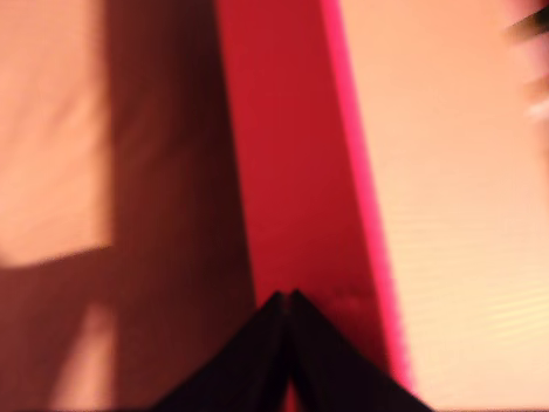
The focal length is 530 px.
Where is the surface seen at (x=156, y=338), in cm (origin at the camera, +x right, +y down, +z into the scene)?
(-5.1, 5.7, 22.8)

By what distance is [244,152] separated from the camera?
0.16 meters

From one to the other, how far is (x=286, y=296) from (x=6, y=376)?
0.11 metres

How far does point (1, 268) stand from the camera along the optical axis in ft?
0.60

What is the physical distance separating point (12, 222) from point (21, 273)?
1.8cm

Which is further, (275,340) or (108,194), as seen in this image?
(108,194)

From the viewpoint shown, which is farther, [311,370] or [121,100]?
[121,100]

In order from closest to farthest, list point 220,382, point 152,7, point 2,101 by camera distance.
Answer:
point 220,382
point 2,101
point 152,7

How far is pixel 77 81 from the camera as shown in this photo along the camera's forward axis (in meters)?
0.23

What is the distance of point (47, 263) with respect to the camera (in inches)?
7.75

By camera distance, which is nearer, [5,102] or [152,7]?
[5,102]

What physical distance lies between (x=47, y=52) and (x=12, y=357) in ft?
0.40

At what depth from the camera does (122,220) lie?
0.751 ft

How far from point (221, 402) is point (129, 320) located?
0.15 meters

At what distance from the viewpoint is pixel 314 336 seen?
0.10 metres

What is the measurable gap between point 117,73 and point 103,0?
0.120 ft

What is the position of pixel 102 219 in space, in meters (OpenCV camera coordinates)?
(-0.072, 0.006, 0.221)

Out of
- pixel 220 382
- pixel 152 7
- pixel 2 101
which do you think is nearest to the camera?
pixel 220 382

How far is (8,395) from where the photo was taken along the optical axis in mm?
176

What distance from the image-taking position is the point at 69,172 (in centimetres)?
21.4

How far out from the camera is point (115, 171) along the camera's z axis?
23.2cm

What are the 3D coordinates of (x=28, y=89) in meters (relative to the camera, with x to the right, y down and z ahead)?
(-0.096, -0.046, 0.208)

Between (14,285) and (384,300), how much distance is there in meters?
0.14
